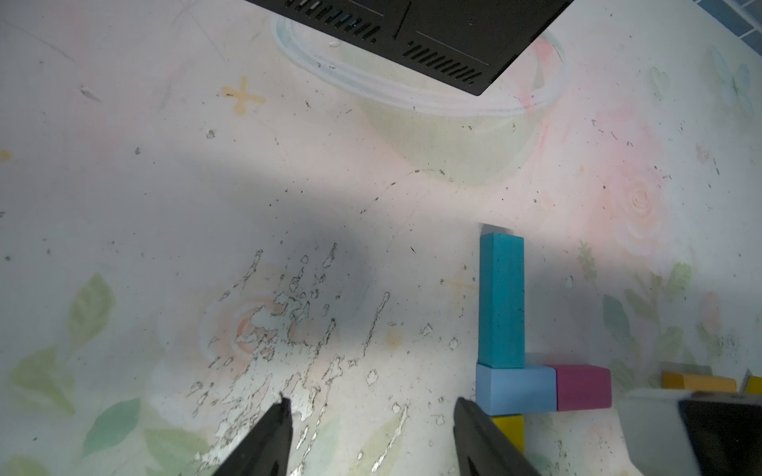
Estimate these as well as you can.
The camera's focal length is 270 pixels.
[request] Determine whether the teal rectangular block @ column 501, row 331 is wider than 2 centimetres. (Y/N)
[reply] Y.
